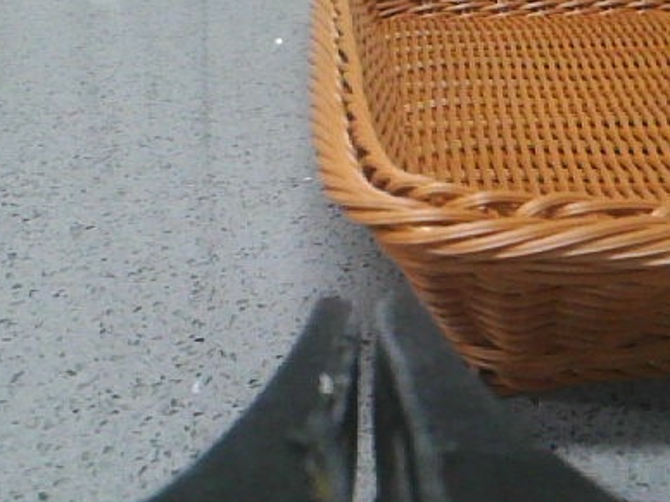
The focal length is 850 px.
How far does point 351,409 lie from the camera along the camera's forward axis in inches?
3.34

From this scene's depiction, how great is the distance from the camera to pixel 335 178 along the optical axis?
18.1cm

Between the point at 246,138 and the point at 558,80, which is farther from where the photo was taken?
the point at 558,80

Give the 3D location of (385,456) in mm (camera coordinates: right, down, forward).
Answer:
(5, 21, 93)

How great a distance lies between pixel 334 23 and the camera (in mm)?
266

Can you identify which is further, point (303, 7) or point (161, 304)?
point (303, 7)

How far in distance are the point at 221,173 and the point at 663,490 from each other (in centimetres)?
19.1

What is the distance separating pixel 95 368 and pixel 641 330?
0.139 m

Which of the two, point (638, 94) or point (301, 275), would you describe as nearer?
point (301, 275)

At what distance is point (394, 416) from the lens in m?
0.084

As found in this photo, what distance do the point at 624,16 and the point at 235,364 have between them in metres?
0.318

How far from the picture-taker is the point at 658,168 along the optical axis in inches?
11.97

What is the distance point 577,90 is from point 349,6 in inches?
5.09

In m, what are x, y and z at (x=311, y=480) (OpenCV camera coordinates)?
(-0.002, 0.018, 0.070)

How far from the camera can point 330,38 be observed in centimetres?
25.0

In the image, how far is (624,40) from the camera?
410 millimetres

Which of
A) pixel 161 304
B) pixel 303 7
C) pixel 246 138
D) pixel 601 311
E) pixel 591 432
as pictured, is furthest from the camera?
pixel 303 7

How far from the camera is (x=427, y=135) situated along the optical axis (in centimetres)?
32.9

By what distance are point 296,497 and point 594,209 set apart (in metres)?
0.117

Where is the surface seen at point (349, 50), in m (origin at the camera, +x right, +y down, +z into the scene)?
(0.004, -0.058, 0.244)

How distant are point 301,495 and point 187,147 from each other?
288 mm

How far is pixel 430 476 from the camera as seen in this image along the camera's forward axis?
0.069 metres

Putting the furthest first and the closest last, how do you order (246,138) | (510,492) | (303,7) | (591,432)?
(303,7) → (246,138) → (591,432) → (510,492)
